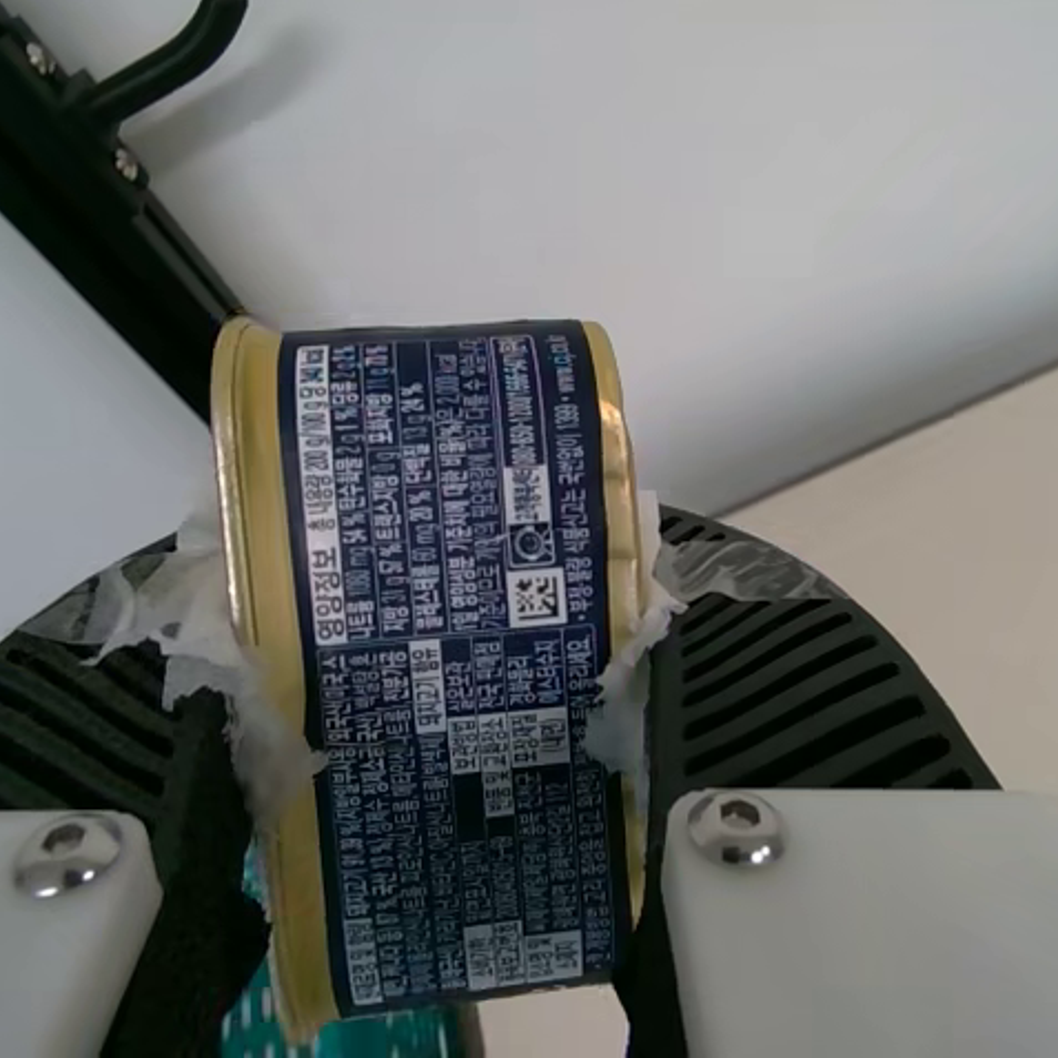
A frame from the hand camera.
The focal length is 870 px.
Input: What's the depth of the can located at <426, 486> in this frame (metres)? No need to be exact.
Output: 0.10
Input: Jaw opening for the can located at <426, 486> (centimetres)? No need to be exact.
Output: 4
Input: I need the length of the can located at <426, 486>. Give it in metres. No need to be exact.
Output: 0.08
